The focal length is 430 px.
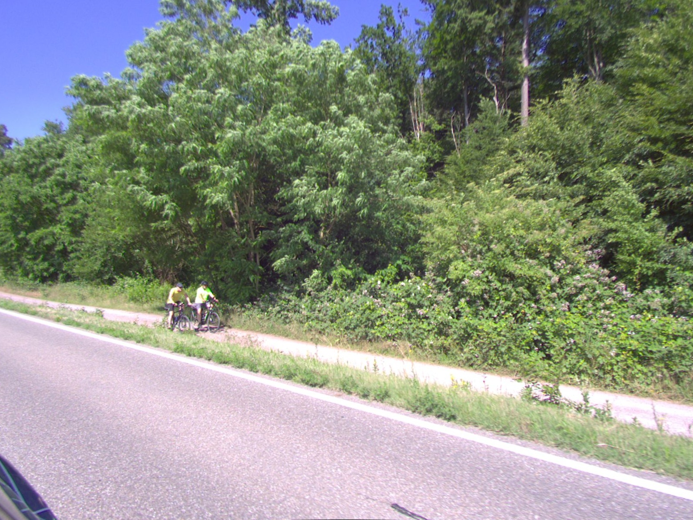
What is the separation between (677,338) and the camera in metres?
9.52

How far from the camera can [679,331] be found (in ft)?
30.6

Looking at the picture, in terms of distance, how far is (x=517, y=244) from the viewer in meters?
12.1

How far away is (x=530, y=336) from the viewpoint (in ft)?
33.5

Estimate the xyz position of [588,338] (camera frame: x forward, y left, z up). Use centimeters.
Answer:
(1017, -571, -180)

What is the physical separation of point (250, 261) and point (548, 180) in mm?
11993

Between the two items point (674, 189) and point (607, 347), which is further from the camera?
point (674, 189)

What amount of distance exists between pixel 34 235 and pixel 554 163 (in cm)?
3556

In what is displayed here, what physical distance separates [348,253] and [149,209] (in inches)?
296

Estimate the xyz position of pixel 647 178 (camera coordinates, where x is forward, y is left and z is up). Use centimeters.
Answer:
(1266, -887, 233)

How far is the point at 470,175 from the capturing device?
2816 cm

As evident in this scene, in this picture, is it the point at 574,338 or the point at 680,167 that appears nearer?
the point at 574,338

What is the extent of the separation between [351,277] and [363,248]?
157cm

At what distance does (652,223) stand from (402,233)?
890 centimetres

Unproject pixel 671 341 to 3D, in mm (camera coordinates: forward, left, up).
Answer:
(8294, -6252, -1520)

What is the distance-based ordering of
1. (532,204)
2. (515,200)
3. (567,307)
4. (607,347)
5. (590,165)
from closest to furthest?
(607,347)
(567,307)
(515,200)
(590,165)
(532,204)

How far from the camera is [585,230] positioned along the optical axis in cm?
1292

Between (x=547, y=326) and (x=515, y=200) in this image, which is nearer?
(x=547, y=326)

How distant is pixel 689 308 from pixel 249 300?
14.3 meters

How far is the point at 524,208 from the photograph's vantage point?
1212cm

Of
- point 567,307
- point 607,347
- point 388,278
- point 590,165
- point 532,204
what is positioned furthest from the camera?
point 388,278

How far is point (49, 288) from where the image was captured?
3530cm

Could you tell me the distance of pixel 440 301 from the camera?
39.9ft
